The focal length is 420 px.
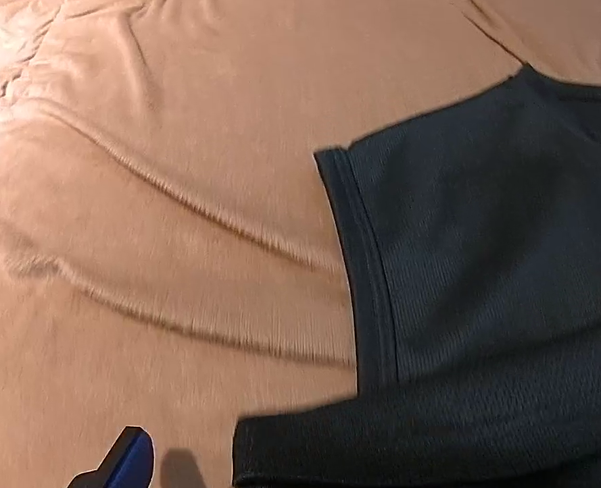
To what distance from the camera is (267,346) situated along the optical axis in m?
0.130

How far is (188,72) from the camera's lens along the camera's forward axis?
240mm

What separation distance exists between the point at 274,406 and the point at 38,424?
0.089 m

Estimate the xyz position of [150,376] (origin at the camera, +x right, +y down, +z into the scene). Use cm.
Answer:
(-5.0, 4.4, 12.7)

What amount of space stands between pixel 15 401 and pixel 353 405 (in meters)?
0.129

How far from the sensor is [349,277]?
0.137m

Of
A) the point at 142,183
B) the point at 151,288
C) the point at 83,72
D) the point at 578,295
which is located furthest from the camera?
the point at 83,72

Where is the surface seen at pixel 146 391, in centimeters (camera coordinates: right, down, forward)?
(-5.1, 4.8, 12.5)

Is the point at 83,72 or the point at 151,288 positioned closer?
the point at 151,288

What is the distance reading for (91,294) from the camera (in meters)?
0.149

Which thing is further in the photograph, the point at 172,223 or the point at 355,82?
the point at 355,82

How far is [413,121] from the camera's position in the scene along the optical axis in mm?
182

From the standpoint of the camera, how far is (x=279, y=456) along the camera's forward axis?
93 millimetres

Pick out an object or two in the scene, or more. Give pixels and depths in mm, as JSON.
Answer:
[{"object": "brown blanket", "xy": [78, 205], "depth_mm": 181}]

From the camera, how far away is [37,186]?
19.8 centimetres

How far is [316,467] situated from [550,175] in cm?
14.5

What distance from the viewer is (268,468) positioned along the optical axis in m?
0.092

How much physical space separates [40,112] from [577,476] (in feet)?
1.165
